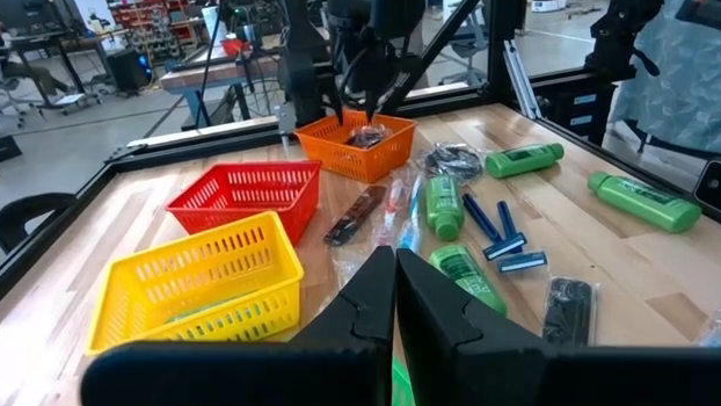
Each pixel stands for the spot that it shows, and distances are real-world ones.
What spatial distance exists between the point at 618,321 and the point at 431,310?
287 millimetres

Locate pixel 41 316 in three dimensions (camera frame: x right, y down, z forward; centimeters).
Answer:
(-32.0, 11.3, 37.0)

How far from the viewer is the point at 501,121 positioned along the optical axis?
0.653 m

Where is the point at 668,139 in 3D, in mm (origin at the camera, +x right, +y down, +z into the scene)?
(1705, -350, 2061)

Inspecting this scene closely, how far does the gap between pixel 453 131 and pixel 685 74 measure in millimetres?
2046

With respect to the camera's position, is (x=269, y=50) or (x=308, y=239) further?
(x=269, y=50)

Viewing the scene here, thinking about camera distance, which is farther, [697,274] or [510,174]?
[510,174]

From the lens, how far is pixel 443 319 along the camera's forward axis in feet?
0.212

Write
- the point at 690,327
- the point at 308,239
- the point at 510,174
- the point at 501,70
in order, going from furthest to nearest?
the point at 501,70
the point at 510,174
the point at 308,239
the point at 690,327

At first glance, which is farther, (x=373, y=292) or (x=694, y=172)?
(x=694, y=172)

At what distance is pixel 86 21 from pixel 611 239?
526.1 cm

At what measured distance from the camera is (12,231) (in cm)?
49.8

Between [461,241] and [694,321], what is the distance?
186 millimetres

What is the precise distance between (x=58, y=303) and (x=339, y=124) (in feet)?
1.409

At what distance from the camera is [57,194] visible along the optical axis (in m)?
0.532

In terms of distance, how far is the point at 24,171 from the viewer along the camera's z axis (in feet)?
10.350

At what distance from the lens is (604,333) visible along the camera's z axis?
27.3 centimetres

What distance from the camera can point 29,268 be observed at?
44.5cm

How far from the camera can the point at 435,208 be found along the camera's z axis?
1.322 ft

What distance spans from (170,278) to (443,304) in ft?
1.131

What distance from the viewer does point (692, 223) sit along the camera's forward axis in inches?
13.71

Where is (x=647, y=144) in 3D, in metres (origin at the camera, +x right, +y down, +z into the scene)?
(1.677, -0.342, 2.176)

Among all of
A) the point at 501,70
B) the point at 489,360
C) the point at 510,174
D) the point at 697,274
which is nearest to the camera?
the point at 489,360
